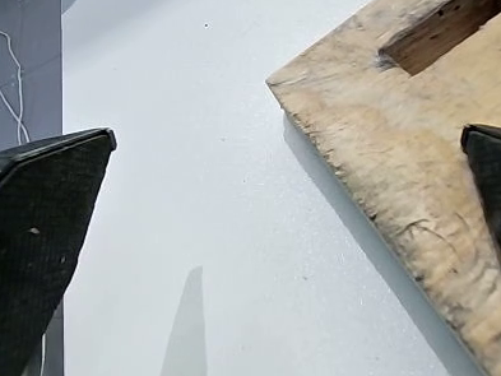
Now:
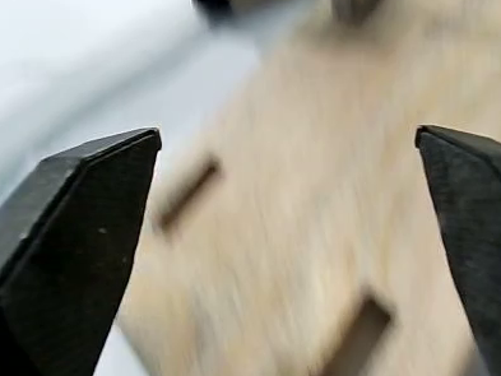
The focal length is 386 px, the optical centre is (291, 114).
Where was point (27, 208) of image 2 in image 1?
on the gripper
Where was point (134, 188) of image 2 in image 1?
on the gripper
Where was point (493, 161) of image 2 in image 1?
on the gripper
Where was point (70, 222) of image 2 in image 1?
on the gripper
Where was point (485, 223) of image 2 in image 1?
on the gripper
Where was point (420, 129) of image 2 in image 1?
on the gripper
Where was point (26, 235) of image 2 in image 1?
on the gripper
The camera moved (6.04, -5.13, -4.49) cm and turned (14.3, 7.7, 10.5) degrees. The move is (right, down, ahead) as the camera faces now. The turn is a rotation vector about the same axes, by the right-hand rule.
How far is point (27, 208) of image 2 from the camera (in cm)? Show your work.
Match in image 1: it moves with the camera, so can't triangulate
Depth by eye ≈ 6.2 cm
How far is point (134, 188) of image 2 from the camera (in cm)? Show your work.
Match in image 1: it moves with the camera, so can't triangulate
Depth by eye ≈ 8.7 cm
